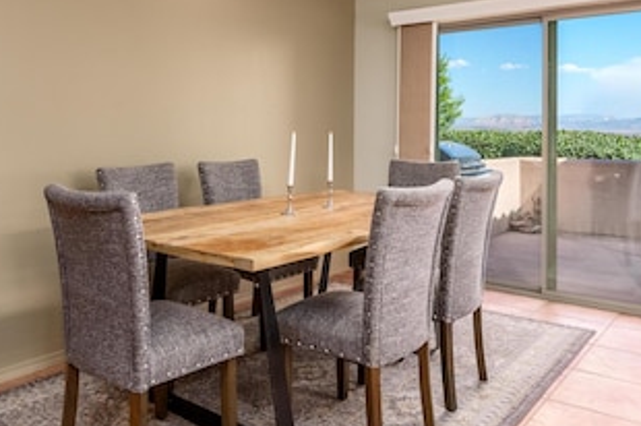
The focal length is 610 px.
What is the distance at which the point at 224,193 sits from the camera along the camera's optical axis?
134 inches

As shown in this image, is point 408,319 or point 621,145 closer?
point 408,319

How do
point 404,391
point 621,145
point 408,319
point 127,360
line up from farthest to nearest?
1. point 621,145
2. point 404,391
3. point 408,319
4. point 127,360

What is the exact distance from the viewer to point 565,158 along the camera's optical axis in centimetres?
424

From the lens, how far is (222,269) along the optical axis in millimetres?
2967

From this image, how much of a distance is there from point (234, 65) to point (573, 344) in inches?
98.7

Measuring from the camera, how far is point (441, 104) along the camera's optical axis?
4.71 meters

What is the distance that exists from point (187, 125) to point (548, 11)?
2.50 metres

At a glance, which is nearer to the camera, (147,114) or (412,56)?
(147,114)

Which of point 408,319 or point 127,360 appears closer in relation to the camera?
point 127,360

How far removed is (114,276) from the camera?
177cm

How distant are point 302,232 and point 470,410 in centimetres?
102

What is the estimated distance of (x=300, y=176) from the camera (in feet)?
14.7

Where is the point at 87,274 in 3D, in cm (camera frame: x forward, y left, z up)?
(185, 71, -18)

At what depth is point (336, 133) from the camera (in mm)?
4816

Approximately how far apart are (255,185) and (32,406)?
1.68m

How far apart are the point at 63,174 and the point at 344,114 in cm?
255

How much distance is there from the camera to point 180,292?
276 cm

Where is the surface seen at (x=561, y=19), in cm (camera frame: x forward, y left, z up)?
(410, -158, 129)

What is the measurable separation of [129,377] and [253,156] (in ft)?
7.84

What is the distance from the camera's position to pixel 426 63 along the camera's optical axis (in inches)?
180

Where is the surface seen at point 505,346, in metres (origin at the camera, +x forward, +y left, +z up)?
(3.40, -0.95, -0.67)

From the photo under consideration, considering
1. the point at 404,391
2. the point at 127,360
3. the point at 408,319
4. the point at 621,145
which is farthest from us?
the point at 621,145
